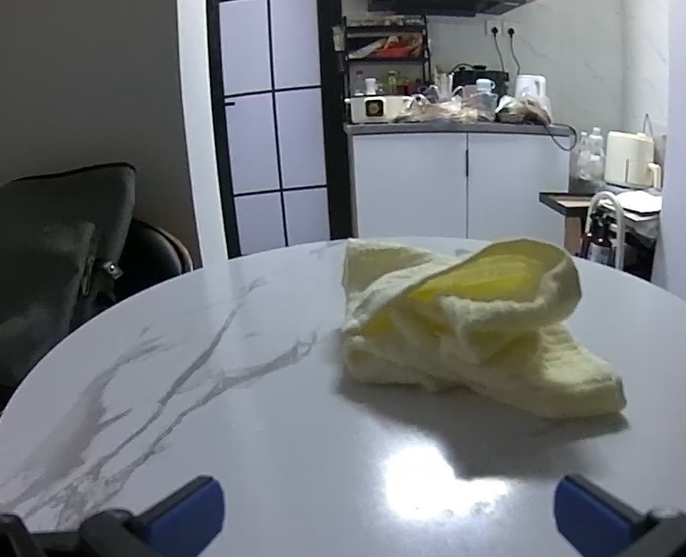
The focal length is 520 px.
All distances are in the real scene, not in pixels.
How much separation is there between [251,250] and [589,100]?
6.721 ft

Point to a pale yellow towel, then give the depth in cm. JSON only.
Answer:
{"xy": [477, 329], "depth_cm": 25.6}

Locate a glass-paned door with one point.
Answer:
[276, 79]

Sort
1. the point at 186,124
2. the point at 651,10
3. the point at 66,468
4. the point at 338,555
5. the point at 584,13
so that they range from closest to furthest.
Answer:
the point at 338,555 < the point at 66,468 < the point at 186,124 < the point at 651,10 < the point at 584,13

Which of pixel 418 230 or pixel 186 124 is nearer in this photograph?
pixel 186 124

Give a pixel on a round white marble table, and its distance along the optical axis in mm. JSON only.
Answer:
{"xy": [227, 426], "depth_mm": 275}

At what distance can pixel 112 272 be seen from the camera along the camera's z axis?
75.0cm

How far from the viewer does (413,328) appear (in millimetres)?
292

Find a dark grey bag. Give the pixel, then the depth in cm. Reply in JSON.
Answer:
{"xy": [26, 287], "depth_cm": 69.4}

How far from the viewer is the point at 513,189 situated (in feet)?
7.126

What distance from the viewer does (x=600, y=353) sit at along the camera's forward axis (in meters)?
0.324

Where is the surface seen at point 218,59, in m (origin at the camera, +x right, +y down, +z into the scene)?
(-0.654, -1.150, 2.440)

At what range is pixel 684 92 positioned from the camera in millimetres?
1047

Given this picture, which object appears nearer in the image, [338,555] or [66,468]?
[338,555]

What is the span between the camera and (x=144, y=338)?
0.404 m

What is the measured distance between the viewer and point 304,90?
253.6 centimetres

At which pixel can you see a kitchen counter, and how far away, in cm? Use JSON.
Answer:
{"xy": [456, 128], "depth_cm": 207.8}

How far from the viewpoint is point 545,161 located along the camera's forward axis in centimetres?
212.3

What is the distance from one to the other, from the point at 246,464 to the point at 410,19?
252.7 cm

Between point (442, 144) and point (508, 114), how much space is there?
1.164ft

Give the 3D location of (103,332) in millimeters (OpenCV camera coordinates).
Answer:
(-216, 42, 424)

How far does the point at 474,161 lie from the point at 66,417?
2.071 metres
